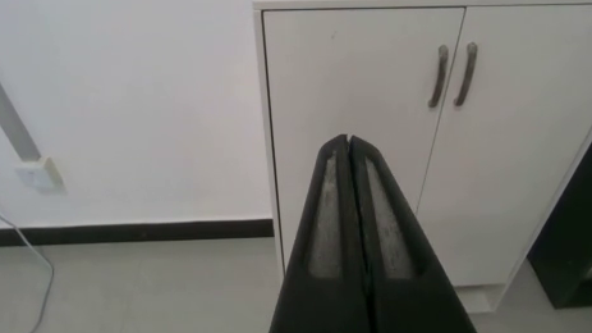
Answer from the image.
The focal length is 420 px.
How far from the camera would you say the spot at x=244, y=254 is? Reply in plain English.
Around 110.6 cm.

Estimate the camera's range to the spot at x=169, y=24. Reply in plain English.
About 76.2 cm from the camera.

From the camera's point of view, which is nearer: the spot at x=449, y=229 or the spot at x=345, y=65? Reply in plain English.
The spot at x=345, y=65 is in front.

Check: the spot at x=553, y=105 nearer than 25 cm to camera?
no

